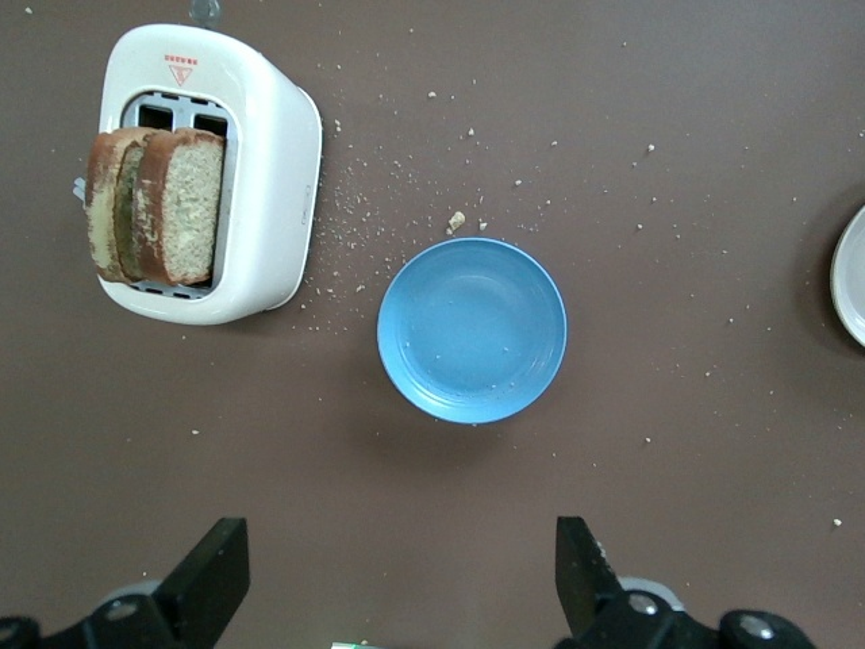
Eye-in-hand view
Q: Looking at the picture, is the slice to the right or to the left of the fingertips? Answer in JSON.
A: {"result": "left"}
Q: To bring the slice to the blue plate @ (x=473, y=323), is the motion to the right or to the left in the image? Answer in JSON.
A: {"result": "right"}
Q: Compared with the gripper, is the toaster farther left? Answer in JSON.
A: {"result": true}
Q: Tell me whether the blue plate @ (x=473, y=323) needs to go down or up in the image to reach the toaster. Answer in JSON.
A: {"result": "up"}
Q: How does the blue plate @ (x=473, y=323) compare with the slice in distance from the camera? Answer closer or farther. Answer in JSON.
A: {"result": "farther"}
Q: Looking at the toaster, would the blue plate @ (x=473, y=323) have to come closer to the camera or go farther from it to end up there? Answer in JSON.
A: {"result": "closer"}
Q: Which way does the toaster have to go in the picture to reach the slice? Up or down? Answer in JSON.
A: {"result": "down"}
